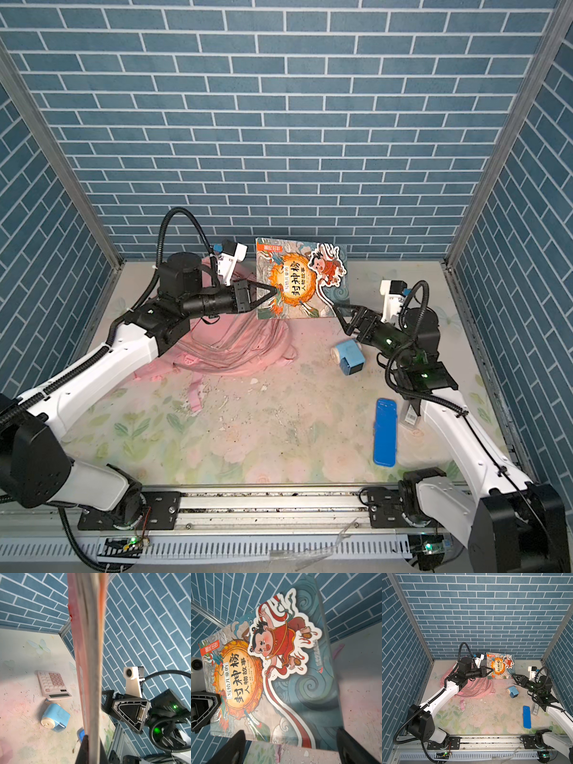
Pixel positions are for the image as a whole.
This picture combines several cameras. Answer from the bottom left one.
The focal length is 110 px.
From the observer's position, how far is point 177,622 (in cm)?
55.9

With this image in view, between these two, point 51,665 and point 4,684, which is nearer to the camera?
point 4,684

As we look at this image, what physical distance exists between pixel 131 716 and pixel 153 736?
14.7 centimetres

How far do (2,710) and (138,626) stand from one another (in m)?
0.690

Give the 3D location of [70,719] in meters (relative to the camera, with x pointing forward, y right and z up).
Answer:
(0.456, -0.113, -0.215)

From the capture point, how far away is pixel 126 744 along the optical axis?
69.5 centimetres

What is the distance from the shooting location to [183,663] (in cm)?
57.3

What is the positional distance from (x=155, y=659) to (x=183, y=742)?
40.3 centimetres

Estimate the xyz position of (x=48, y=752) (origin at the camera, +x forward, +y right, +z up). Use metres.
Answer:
(0.327, -0.155, -0.259)

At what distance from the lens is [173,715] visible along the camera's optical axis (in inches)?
11.30

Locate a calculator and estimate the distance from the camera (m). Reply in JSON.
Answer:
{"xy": [54, 685], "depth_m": 0.457}

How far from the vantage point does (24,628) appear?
0.546 m

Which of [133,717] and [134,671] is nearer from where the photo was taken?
[133,717]

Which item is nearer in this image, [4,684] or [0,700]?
[0,700]

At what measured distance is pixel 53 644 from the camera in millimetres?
639

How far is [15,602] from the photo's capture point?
42.5 cm

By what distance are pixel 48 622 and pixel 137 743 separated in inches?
37.49

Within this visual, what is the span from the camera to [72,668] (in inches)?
26.12
